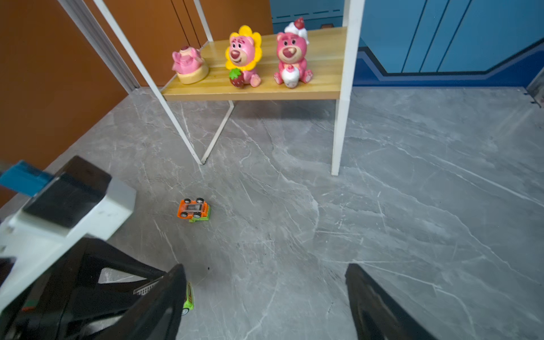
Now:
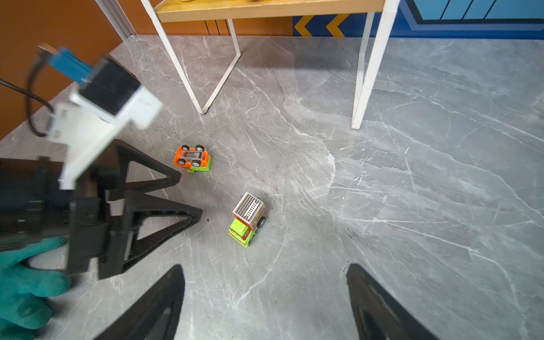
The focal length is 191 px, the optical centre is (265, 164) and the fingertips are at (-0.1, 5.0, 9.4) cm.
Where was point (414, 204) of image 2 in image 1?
[387, 245]
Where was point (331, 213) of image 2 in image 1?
[316, 256]
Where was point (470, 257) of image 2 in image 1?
[434, 292]
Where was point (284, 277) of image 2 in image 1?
[277, 321]
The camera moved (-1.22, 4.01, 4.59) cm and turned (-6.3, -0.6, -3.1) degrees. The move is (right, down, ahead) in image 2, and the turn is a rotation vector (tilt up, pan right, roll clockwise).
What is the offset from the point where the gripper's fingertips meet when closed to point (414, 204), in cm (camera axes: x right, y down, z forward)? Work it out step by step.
Match in image 1: (387, 245)
Lens distortion: small
With the camera's turn undone = (387, 245) rotated by (6.3, 0.6, 3.1) degrees = (381, 228)
Parallax in x = 381 - 414 = -33 px
Pixels from centre = 381 - 265 = 116 px
Depth = (focal length * move right - pixels from centre * move ahead) / parallax = (191 * (-1.22) - 116 * 4.59) / (-33) = (-233.02 - 532.44) / (-33) = -765.46 / (-33) = 23.2 cm
Right of the camera: about 18.2 cm
Down from the camera: about 4.6 cm
From the fingertips = (right, down, depth) - fingertips = (18.2, 4.6, 23.2) - (-0.1, 5.0, 9.4) = (18.3, -0.4, 13.8) cm
Between the fingers? no
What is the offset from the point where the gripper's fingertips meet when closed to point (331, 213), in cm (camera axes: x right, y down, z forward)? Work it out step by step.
Match in image 1: (316, 256)
Lens distortion: small, but non-square pixels can throw off triangulation
Depth by eye: about 24.2 cm
Right of the camera: about 8.4 cm
Down from the camera: about 5.8 cm
From the fingertips = (right, down, depth) - fingertips = (8.4, 5.8, 24.2) - (-0.1, 5.0, 9.4) = (8.5, 0.8, 14.8) cm
Between the fingers? no
